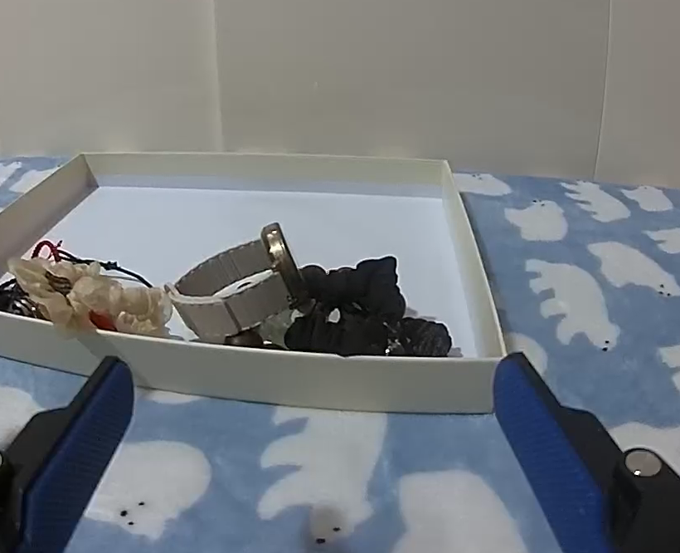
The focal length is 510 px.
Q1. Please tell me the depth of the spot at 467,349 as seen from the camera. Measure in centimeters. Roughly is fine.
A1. 26 centimeters

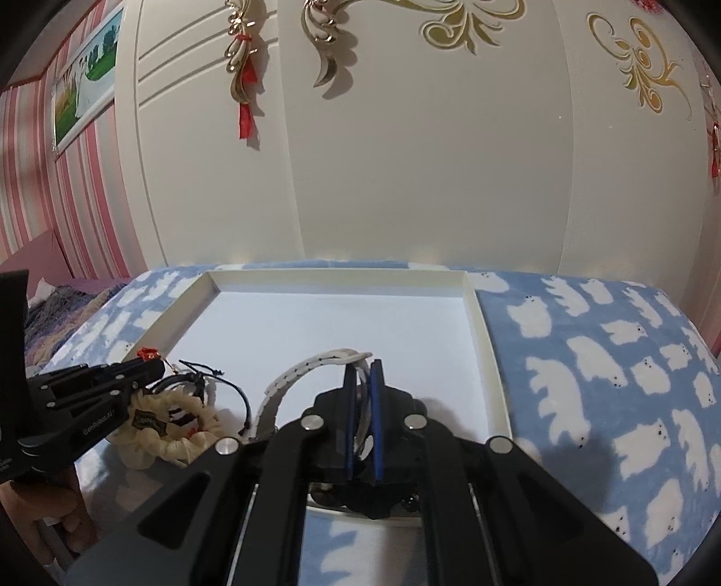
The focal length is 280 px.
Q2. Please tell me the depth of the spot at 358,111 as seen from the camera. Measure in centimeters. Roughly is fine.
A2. 29 centimeters

